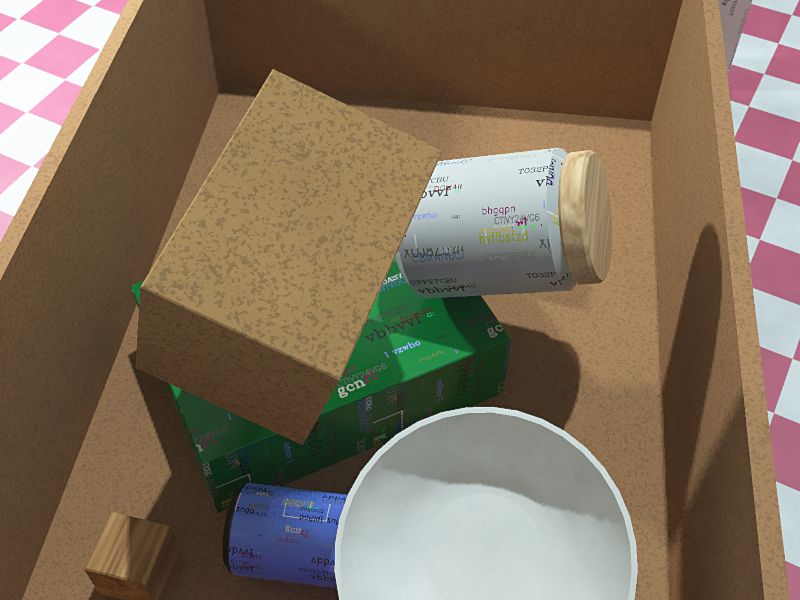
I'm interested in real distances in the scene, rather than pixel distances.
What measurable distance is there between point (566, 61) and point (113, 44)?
0.36 m

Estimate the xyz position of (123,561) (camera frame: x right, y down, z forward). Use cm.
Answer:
(-15.6, 14.8, 54.7)

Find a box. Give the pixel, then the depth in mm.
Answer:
(281, 257), 444 mm

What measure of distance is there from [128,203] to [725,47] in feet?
1.69

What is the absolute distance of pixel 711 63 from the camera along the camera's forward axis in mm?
617

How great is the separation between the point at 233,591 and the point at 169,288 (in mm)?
233

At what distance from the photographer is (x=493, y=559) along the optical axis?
0.53 meters

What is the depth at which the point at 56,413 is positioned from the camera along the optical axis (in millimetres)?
592

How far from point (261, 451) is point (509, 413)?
0.523ft

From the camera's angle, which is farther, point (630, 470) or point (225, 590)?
point (630, 470)

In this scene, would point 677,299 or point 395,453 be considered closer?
point 395,453

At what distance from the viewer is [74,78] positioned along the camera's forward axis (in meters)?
0.88

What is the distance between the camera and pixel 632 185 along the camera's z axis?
0.78m

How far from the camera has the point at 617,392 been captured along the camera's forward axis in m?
0.66

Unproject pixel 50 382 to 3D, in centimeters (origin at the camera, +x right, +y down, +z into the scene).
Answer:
(-20.9, 4.9, 57.9)

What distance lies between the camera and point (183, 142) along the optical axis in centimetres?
77.7

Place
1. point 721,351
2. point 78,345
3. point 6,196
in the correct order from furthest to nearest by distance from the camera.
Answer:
1. point 6,196
2. point 78,345
3. point 721,351

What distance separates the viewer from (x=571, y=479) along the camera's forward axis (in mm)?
514
